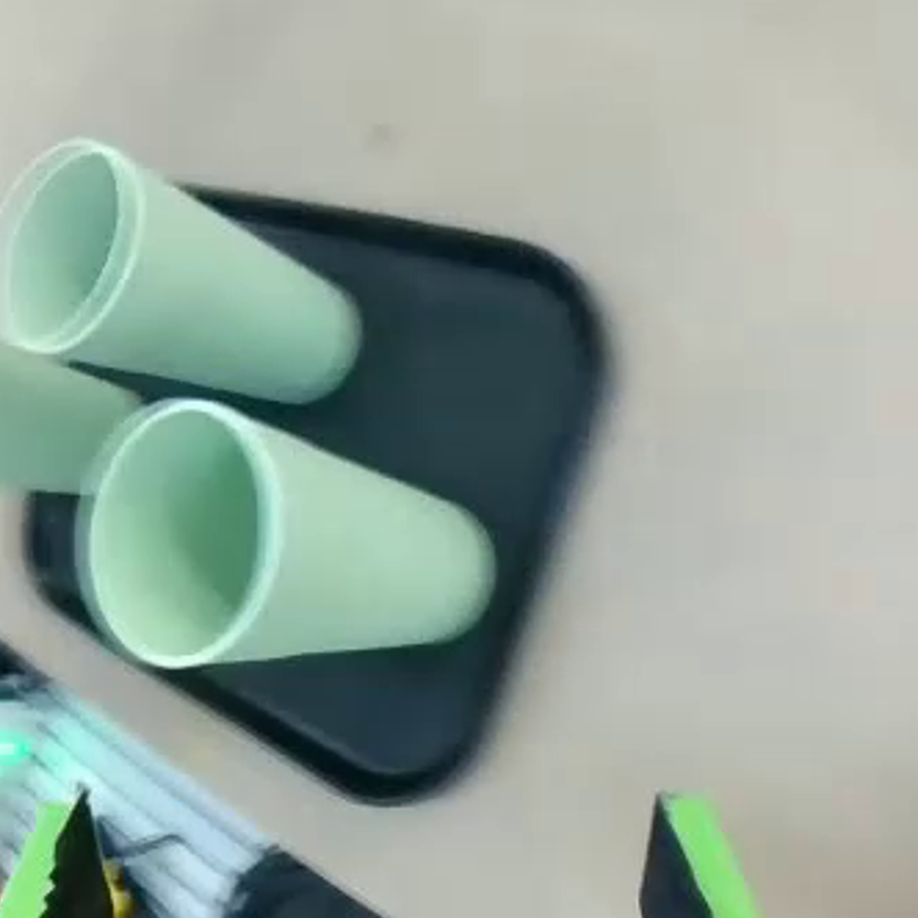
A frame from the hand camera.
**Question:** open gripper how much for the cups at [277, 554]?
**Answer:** Just about 7.8 cm.

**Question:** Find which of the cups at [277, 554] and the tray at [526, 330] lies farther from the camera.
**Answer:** The more distant is the tray.

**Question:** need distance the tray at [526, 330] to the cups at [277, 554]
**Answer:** Best guess: 19.6 cm.

